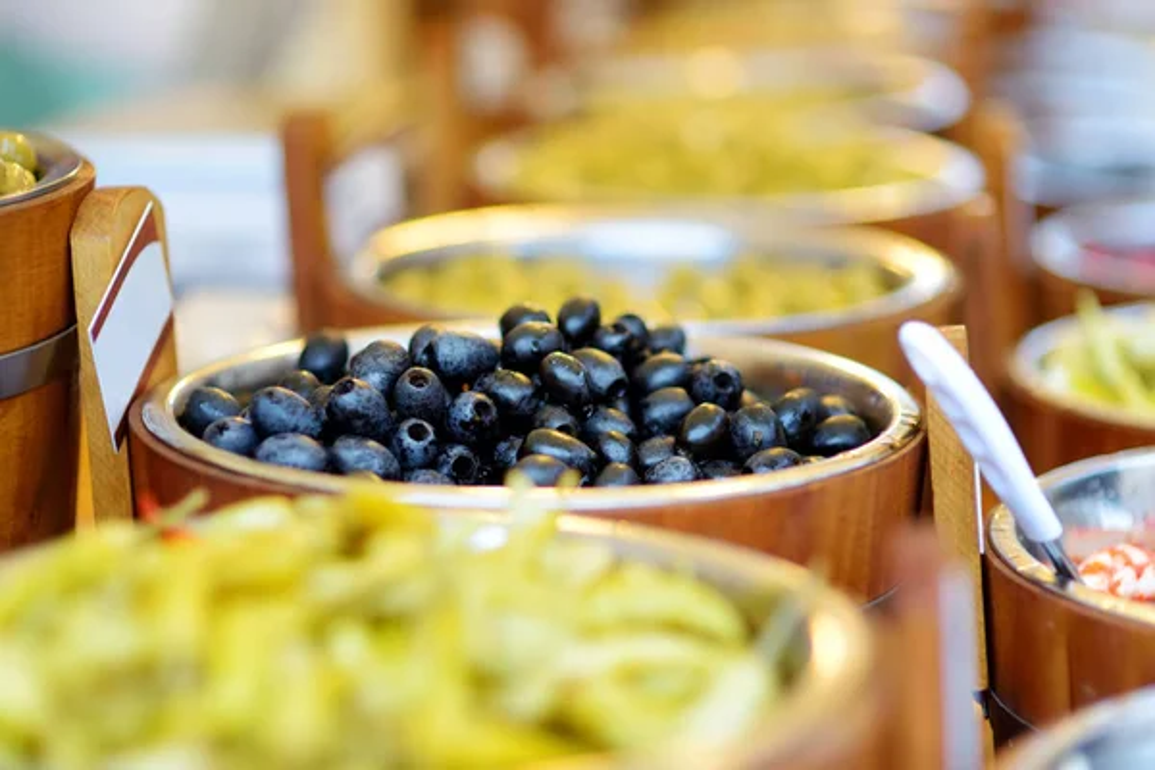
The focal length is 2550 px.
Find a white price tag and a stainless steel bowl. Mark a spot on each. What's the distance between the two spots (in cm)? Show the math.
White price tag: pixel (131, 324), depth ~ 89.2 cm
Stainless steel bowl: pixel (744, 353), depth ~ 96.4 cm
Difference across the image ~ 21.9 cm
Depth difference = 96.4 - 89.2 = 7.2 cm
Straight-line distance = sqrt(difference across the image**2 + depth difference**2) = sqrt(21.9**2 + 7.2**2) = 23.1 cm
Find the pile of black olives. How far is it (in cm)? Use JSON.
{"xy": [528, 409], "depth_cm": 85.4}
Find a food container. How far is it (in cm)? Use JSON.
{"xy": [718, 511], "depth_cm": 78.0}
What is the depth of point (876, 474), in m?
0.82
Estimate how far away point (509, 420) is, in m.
0.85
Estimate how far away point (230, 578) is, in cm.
66.1
